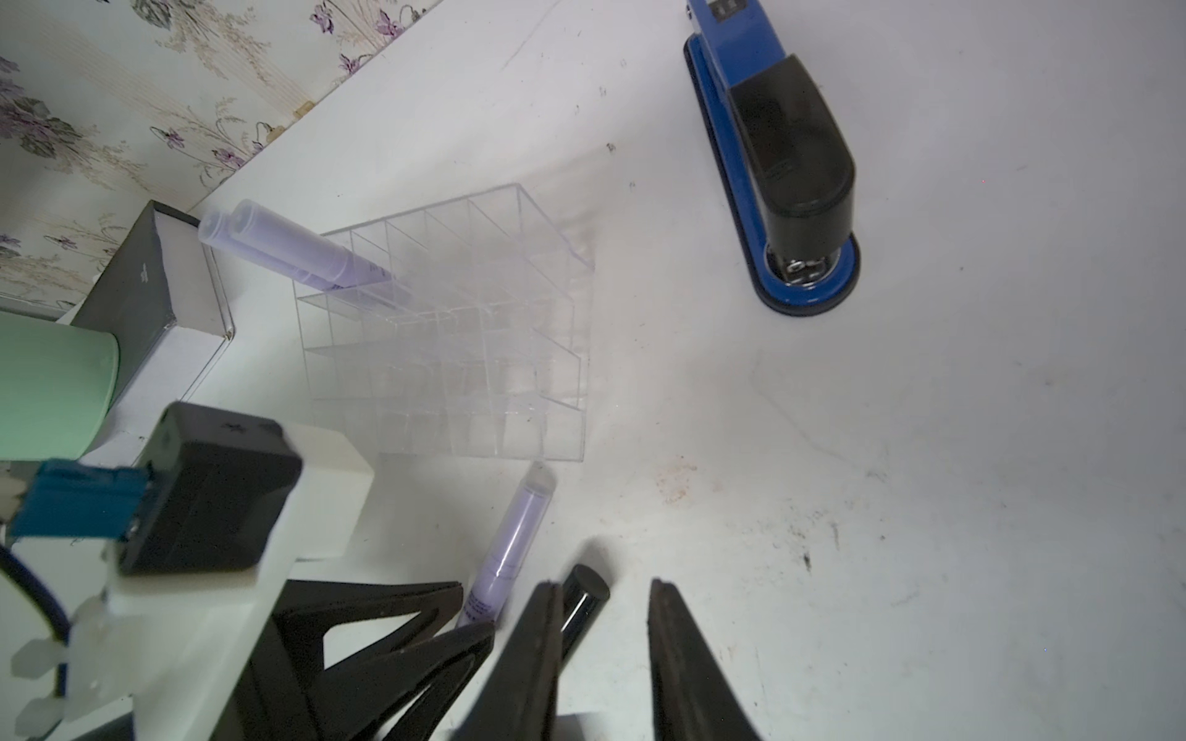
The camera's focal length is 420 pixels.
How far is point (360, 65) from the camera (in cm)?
40.7
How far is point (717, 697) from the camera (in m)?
0.063
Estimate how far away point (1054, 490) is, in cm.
13.6
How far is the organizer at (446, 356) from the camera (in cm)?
26.5
